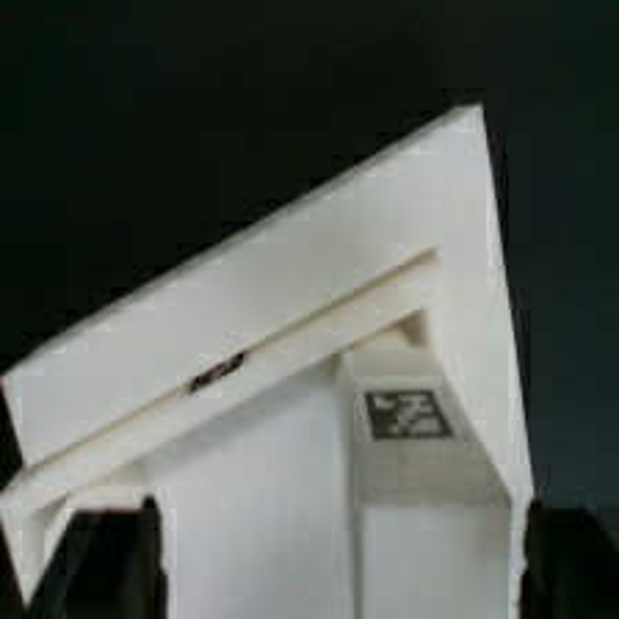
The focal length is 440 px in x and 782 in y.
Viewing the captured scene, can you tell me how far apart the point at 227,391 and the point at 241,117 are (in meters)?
0.06

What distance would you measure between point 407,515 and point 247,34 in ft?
0.38

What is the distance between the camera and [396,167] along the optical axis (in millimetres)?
139

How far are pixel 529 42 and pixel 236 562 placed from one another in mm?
163

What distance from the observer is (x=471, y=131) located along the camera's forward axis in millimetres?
138

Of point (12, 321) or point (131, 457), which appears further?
point (12, 321)

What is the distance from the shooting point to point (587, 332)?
17.4 centimetres

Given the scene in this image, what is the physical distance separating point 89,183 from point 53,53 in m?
0.03

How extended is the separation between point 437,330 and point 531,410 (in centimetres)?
6.1

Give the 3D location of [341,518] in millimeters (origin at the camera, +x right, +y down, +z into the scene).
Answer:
(12, 51, 184)

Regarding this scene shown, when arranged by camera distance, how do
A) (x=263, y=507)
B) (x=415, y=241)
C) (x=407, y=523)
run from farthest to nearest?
(x=263, y=507), (x=415, y=241), (x=407, y=523)

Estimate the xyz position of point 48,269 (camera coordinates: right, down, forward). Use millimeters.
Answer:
(-105, -8, 173)

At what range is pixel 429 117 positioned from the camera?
0.16 meters

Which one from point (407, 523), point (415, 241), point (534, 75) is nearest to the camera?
point (407, 523)

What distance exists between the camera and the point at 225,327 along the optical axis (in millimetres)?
147

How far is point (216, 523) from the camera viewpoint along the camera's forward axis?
0.18 meters

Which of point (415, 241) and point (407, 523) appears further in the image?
point (415, 241)

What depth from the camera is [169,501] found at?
0.18m

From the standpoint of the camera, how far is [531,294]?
0.17 metres

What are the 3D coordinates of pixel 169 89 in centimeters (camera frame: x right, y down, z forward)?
(-5.4, -4.5, 16.4)

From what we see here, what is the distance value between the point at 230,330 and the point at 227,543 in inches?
2.57

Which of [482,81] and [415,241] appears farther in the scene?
[482,81]

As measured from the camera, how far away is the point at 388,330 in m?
0.15
